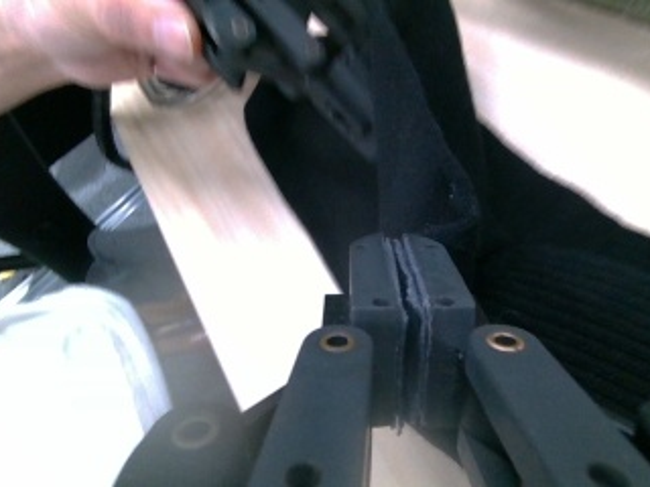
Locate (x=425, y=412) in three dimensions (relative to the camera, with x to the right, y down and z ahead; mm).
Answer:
(18, 30, 78)

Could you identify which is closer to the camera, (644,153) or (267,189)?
(644,153)

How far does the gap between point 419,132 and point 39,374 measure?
0.748 feet

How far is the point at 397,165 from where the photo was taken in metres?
0.119

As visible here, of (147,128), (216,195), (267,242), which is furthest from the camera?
(147,128)

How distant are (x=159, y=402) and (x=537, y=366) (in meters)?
0.198

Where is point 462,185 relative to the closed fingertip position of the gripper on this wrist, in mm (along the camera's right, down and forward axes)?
(24, -23, 15)

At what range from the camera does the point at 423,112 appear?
12.0 cm

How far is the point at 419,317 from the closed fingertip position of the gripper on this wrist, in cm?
3.4

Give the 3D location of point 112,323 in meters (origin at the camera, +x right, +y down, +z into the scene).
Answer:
(-0.119, 0.045, 0.257)

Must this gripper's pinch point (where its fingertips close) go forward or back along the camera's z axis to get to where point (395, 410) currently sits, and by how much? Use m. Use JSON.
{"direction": "back", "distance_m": 0.032}

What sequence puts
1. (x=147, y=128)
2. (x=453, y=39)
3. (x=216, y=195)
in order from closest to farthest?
1. (x=453, y=39)
2. (x=216, y=195)
3. (x=147, y=128)

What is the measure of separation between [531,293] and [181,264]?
0.147 metres

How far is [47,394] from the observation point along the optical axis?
8.86 inches

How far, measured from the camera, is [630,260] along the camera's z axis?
0.121 metres

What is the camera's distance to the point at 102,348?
0.790 feet

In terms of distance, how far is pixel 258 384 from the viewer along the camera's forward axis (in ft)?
0.505

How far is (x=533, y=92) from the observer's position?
6.41 inches

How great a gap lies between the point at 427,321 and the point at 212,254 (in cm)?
13.6

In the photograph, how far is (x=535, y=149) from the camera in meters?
0.151

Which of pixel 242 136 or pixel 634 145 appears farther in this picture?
pixel 242 136

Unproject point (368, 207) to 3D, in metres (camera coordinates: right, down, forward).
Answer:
(0.017, -0.014, 0.167)

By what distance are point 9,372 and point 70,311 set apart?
0.144 feet

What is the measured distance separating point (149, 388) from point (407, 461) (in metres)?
0.149

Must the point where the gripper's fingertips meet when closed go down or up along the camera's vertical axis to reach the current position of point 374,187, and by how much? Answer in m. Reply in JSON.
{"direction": "up", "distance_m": 0.028}

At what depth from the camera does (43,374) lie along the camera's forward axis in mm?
234

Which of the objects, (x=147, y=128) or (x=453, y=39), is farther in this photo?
(x=147, y=128)
